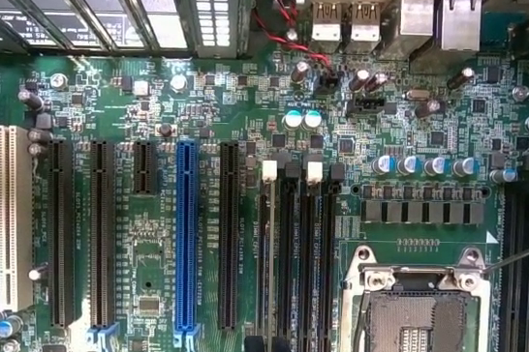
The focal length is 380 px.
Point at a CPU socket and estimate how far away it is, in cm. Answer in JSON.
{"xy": [413, 335], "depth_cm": 19.2}
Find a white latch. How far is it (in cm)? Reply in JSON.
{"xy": [268, 170], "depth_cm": 17.0}
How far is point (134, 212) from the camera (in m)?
0.189
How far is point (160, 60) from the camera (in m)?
0.186
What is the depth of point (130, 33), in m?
0.168
